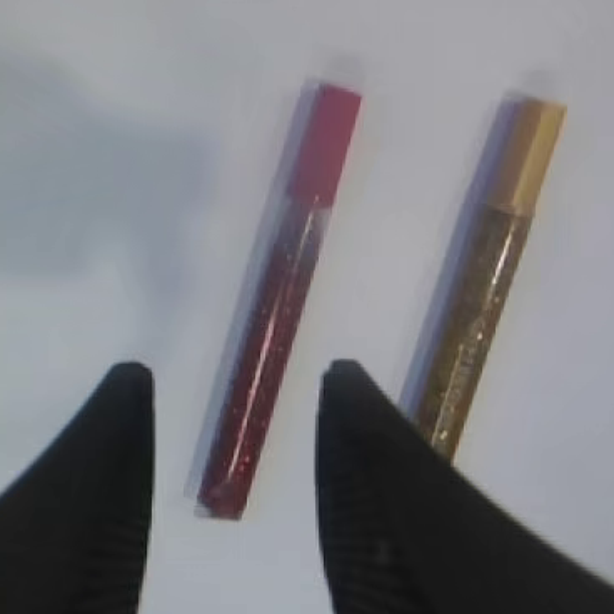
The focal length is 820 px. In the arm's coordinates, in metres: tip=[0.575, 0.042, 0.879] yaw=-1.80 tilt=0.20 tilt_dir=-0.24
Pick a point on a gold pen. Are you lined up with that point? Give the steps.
Gold pen: at (488, 271)
Where the gripper would land: (231, 248)
Offset right in the image ~ 0.070 m
Offset up in the image ~ -0.003 m
Image right, in the arm's axes = (cos(yaw), sin(yaw)) = (cos(-1.80), sin(-1.80)) = (-0.227, -0.974)
Image up, in the arm's axes = (-sin(yaw), cos(yaw)) = (0.974, -0.227)
Move = offset right * image right + offset up * image up = 0.070 * (-0.227, -0.974) + (-0.003) * (0.974, -0.227) = (-0.019, -0.067) m
New position = tip + move = (0.575, 0.042) + (-0.019, -0.067) = (0.556, -0.025) m
Distance to move = sqrt((-0.019)**2 + (-0.067)**2) = 0.070 m
Lined up (within 0.02 m)? 0.070 >= 0.02, so no
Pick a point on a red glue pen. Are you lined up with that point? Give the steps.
Red glue pen: at (279, 299)
Where the gripper would land: (231, 248)
Offset right in the image ~ 0.013 m
Offset up in the image ~ -0.012 m
Image right, in the arm's axes = (cos(yaw), sin(yaw)) = (cos(-1.80), sin(-1.80)) = (-0.227, -0.974)
Image up, in the arm's axes = (-sin(yaw), cos(yaw)) = (0.974, -0.227)
Move = offset right * image right + offset up * image up = 0.013 * (-0.227, -0.974) + (-0.012) * (0.974, -0.227) = (-0.015, -0.010) m
New position = tip + move = (0.575, 0.042) + (-0.015, -0.010) = (0.560, 0.032) m
Distance to move = sqrt((-0.015)**2 + (-0.010)**2) = 0.018 m
Lined up (within 0.02 m)? 0.018 < 0.02, so yes
